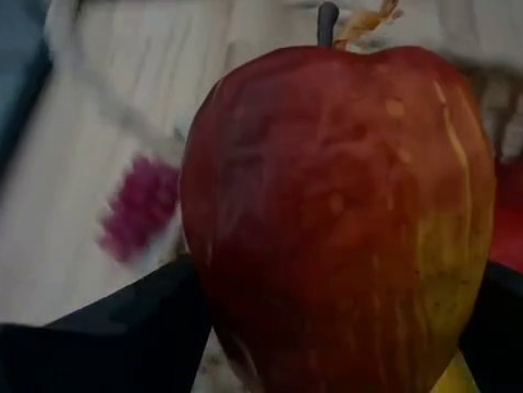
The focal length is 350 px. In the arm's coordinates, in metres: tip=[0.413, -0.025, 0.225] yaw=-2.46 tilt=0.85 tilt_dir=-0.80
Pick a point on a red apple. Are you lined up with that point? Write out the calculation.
Red apple: at (343, 207)
Where the gripper would land if it went straight down: (333, 262)
Gap right in the image ~ 0.003 m
Gap up in the image ~ -0.006 m (as if seen from straight overhead; perspective puts the point's pixel above the landing spot)
Image right, in the arm's axes = (cos(yaw), sin(yaw)) = (cos(-2.46), sin(-2.46)) = (-0.777, -0.630)
Image up, in the arm's axes = (-sin(yaw), cos(yaw)) = (0.630, -0.777)
Move = gap right * image right + gap up * image up = 0.003 * (-0.777, -0.630) + (-0.006) * (0.630, -0.777) = (-0.006, 0.003) m
New position = tip + move = (0.413, -0.025) + (-0.006, 0.003) = (0.407, -0.022) m
Length of the move = sqrt((-0.006)**2 + 0.003**2) = 0.007 m
Lined up (within 0.02 m)? 0.007 < 0.02, so yes
